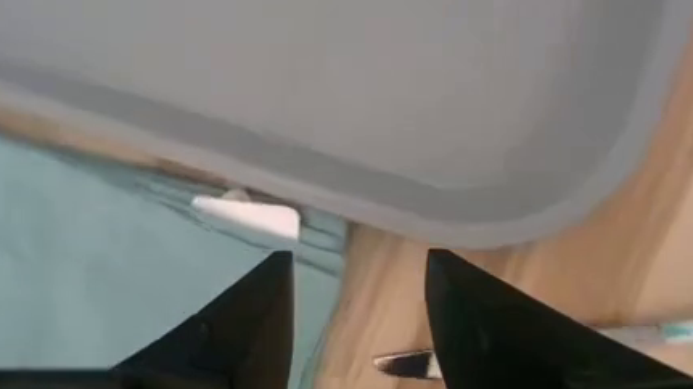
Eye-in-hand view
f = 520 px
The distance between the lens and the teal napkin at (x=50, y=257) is 24.1cm.
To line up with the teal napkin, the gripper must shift left.
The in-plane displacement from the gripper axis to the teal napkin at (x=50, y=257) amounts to 13.5cm left and 6.0cm down.
